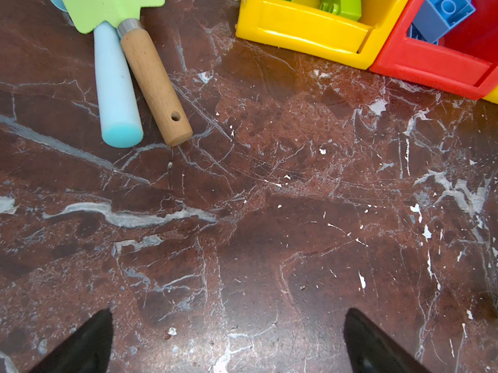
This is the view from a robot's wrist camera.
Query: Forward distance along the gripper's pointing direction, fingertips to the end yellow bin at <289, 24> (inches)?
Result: Roughly 6.3 inches.
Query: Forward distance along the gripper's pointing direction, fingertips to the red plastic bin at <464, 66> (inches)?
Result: Roughly 6.6 inches.
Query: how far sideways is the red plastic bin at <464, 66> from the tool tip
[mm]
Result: About 210 millimeters to the right.
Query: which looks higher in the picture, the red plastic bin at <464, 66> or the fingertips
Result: In the picture, the red plastic bin at <464, 66> appears higher than the fingertips.
